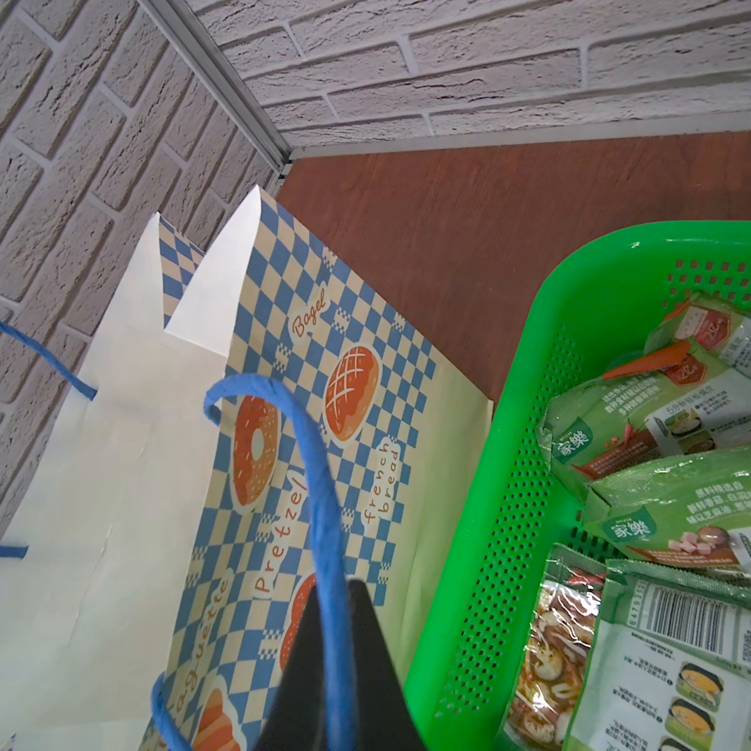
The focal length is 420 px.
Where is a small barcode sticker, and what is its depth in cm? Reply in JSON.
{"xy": [683, 616], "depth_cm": 22.8}
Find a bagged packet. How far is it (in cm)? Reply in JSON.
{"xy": [721, 666], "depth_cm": 20.7}
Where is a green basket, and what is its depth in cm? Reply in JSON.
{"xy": [613, 295], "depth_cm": 28.7}
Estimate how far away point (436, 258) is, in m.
0.46
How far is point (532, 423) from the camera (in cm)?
27.1
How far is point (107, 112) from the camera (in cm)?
53.5
